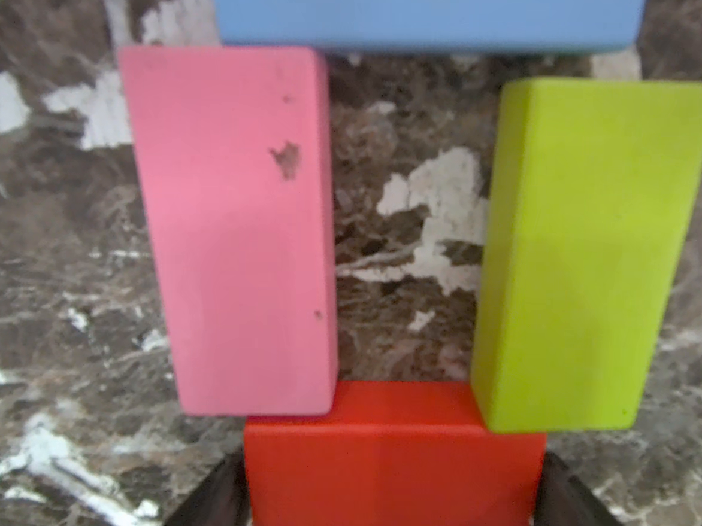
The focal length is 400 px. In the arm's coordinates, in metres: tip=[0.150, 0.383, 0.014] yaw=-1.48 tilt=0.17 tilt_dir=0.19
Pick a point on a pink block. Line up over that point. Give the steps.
Pink block: pixel (233, 230)
Spot straight below the gripper: (390, 478)
Gap right in the image ≈ -0.026 m
Gap up in the image ≈ 0.060 m
Image right, in the arm's axes = (cos(yaw), sin(yaw)) = (cos(-1.48), sin(-1.48)) = (0.091, -0.996)
Image up, in the arm's axes = (-sin(yaw), cos(yaw)) = (0.996, 0.091)
Move = gap right × image right + gap up × image up = -0.026 × (0.091, -0.996) + 0.060 × (0.996, 0.091) = (0.057, 0.031) m
Goal = tip + move = (0.150, 0.383) + (0.057, 0.031) = (0.207, 0.414) m
Distance to move = √(0.057² + 0.031²) = 0.065 m
Lined up before the move (within 0.02 m)? 0.065 ≥ 0.02, so no
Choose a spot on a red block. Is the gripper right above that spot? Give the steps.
Red block: pixel (391, 447)
Spot straight below the gripper: (390, 478)
Gap right in the image ≈ 0.000 m
Gap up in the image ≈ 0.016 m
Image right, in the arm's axes = (cos(yaw), sin(yaw)) = (cos(-1.48), sin(-1.48)) = (0.091, -0.996)
Image up, in the arm's axes = (-sin(yaw), cos(yaw)) = (0.996, 0.091)
Move = gap right × image right + gap up × image up = 0.000 × (0.091, -0.996) + 0.016 × (0.996, 0.091) = (0.016, 0.001) m
Goal = tip + move = (0.150, 0.383) + (0.016, 0.001) = (0.166, 0.384) m
Distance to move = √(0.016² + 0.001²) = 0.016 m
Lined up (within 0.02 m)? 0.016 < 0.02, so yes
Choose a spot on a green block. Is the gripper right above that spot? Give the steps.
Green block: pixel (589, 248)
Spot straight below the gripper: (390, 478)
Gap right in the image ≈ 0.032 m
Gap up in the image ≈ 0.057 m
Image right, in the arm's axes = (cos(yaw), sin(yaw)) = (cos(-1.48), sin(-1.48)) = (0.091, -0.996)
Image up, in the arm's axes = (-sin(yaw), cos(yaw)) = (0.996, 0.091)
Move = gap right × image right + gap up × image up = 0.032 × (0.091, -0.996) + 0.057 × (0.996, 0.091) = (0.060, -0.027) m
Goal = tip + move = (0.150, 0.383) + (0.060, -0.027) = (0.210, 0.356) m
Distance to move = √(0.060² + (-0.027)²) = 0.066 m
Lined up (within 0.02 m)? 0.066 ≥ 0.02, so no
